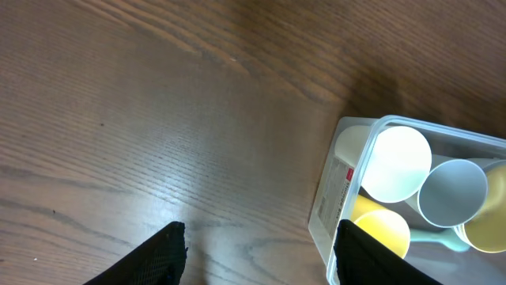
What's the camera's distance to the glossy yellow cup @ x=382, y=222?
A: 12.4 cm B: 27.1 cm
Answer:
B
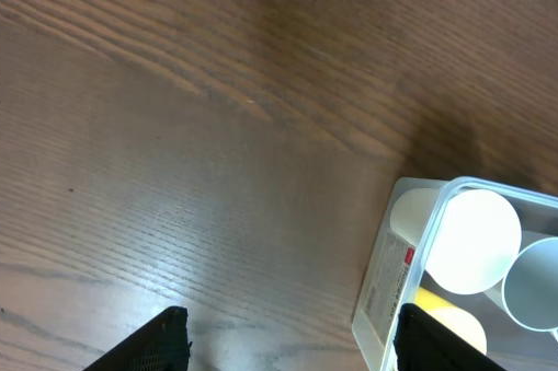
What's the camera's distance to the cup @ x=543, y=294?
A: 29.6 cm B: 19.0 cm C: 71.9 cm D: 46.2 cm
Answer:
A
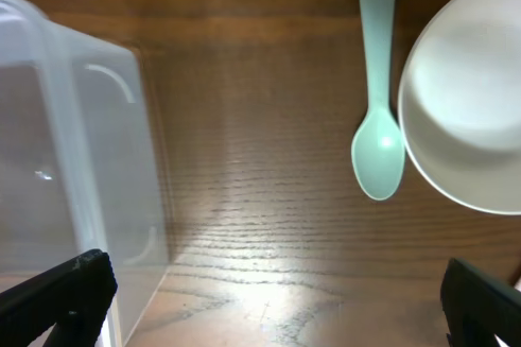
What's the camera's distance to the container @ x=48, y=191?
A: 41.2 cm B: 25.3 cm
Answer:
B
